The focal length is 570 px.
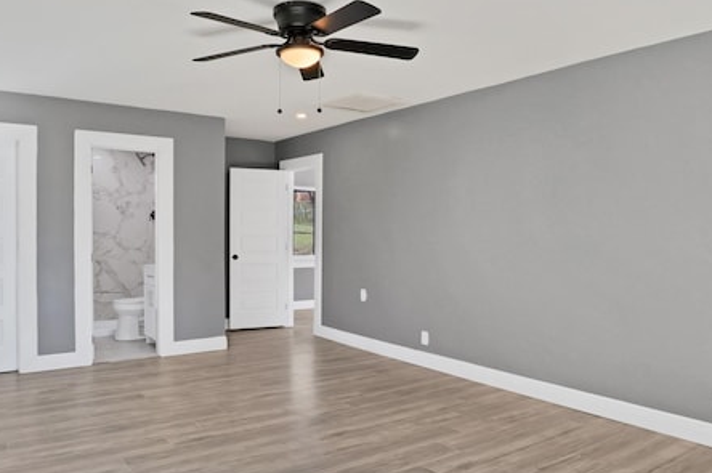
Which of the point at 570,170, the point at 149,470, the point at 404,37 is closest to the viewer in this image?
the point at 149,470

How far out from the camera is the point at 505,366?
4789 mm

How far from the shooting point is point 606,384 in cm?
406

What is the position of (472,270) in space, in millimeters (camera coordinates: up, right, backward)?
(-306, 1040, -5137)

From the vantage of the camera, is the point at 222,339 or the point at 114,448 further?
the point at 222,339

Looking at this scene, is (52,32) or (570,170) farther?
(570,170)

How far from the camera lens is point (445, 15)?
328 centimetres

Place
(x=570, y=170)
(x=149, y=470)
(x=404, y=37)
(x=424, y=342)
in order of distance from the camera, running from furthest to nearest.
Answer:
(x=424, y=342) > (x=570, y=170) > (x=404, y=37) > (x=149, y=470)

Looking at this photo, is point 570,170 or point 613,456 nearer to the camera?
point 613,456

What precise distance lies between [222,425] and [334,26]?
2614 millimetres

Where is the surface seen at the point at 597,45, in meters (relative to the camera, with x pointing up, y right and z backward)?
(1.27, 1.61, -3.86)

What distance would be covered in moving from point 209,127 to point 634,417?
4.78m

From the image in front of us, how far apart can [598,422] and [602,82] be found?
7.82 feet

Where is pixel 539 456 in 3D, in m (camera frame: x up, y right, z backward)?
(-1.28, 1.07, -3.33)

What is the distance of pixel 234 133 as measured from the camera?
23.8 ft

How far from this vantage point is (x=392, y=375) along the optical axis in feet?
17.0

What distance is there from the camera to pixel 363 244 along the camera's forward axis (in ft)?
21.1

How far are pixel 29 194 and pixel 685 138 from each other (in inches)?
207

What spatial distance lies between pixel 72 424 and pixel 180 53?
263cm

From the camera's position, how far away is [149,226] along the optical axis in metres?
7.70

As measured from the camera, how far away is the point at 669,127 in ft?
12.3

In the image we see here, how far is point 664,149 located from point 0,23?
4204 millimetres

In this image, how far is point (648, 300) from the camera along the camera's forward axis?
3.85 m
